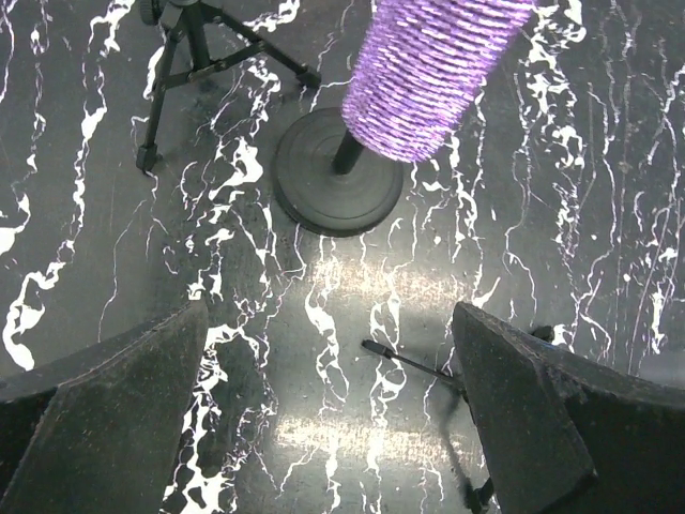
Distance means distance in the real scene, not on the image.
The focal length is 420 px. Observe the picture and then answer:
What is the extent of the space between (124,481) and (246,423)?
0.243m

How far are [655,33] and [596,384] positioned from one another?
52.8 centimetres

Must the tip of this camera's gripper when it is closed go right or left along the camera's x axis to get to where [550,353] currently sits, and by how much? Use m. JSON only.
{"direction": "right", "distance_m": 0.051}

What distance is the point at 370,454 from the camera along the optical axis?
1.086ft

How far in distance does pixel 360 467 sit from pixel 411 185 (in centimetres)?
23.6

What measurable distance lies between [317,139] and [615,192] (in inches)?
11.51

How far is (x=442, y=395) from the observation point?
34.6cm

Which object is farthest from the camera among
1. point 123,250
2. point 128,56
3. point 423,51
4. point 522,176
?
point 522,176

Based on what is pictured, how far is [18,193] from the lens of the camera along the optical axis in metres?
0.317

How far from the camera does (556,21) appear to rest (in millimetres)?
416

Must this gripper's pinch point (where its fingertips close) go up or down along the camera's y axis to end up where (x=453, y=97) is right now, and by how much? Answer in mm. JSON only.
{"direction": "up", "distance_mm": 64}

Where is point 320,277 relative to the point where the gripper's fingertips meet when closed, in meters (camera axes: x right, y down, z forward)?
(-0.010, -0.004, 0.195)

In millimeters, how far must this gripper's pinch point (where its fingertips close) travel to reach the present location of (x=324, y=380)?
200

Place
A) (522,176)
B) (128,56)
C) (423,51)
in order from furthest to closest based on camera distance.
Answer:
(522,176), (128,56), (423,51)

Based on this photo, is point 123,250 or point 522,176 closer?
point 123,250

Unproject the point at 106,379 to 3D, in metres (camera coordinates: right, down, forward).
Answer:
(-0.046, 0.024, 0.083)

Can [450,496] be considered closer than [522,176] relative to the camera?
Yes

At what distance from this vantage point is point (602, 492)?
0.233ft

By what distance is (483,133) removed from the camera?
0.386 meters

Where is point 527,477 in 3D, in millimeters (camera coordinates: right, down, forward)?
(43, 49, 94)

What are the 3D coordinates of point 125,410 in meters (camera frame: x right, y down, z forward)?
(-0.045, 0.033, 0.090)

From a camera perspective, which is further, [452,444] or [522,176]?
[522,176]

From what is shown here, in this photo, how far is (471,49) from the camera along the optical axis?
0.106 metres

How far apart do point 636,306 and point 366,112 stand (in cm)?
38.4

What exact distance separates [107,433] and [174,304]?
0.253m

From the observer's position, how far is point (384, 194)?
1.145 feet

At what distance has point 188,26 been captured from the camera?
0.273 metres
